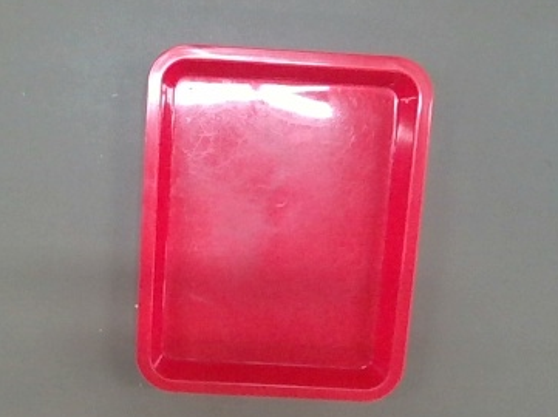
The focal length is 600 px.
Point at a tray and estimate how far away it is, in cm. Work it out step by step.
Location: (286, 155)
Edge pixels: (273, 393), (292, 51)
Size in pixels = √((292 − 273)² + (393 − 51)²) = 343 px
Physical size ≈ 32.6 cm
Depth = focal length × physical size / size in pixels = 600 × 32.6 / 343 = 57.0 cm
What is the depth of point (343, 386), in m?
0.590
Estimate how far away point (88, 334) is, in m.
0.613
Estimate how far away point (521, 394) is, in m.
0.619
